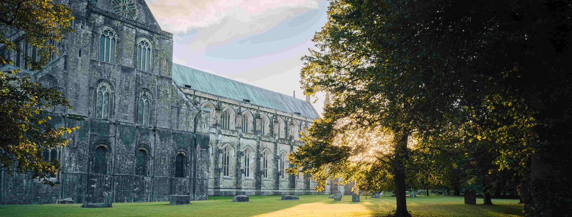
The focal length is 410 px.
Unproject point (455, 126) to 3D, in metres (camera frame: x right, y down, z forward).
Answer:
(5.44, 0.59, 13.27)

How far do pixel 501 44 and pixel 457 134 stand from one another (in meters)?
6.09

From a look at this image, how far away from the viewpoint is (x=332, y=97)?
1750 centimetres

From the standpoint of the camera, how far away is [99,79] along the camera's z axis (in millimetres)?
31641

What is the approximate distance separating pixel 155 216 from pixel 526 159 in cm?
1379

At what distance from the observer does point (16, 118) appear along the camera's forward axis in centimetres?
1194

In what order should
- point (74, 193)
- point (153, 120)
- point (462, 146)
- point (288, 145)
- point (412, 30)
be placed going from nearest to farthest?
1. point (412, 30)
2. point (462, 146)
3. point (74, 193)
4. point (153, 120)
5. point (288, 145)

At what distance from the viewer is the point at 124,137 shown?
106 ft

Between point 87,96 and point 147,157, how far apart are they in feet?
21.8

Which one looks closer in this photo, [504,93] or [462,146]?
[504,93]

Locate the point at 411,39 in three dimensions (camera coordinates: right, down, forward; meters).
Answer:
(3.29, -1.80, 10.83)

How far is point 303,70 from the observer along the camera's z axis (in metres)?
18.5

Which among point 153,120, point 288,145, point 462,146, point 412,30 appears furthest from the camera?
point 288,145

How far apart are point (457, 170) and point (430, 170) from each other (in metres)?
7.92

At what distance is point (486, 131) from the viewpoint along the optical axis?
1245 cm

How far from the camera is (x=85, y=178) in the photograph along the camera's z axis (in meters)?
29.5

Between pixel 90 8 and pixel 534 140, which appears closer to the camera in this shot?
pixel 534 140

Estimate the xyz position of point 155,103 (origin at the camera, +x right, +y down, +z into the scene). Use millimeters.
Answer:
(-11035, -415, 34906)

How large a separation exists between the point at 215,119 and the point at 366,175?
113 ft

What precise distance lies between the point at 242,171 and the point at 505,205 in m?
31.5

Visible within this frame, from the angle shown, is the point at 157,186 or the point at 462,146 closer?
the point at 462,146

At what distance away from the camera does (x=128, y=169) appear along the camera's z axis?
106 feet

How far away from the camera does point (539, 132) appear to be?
414 inches
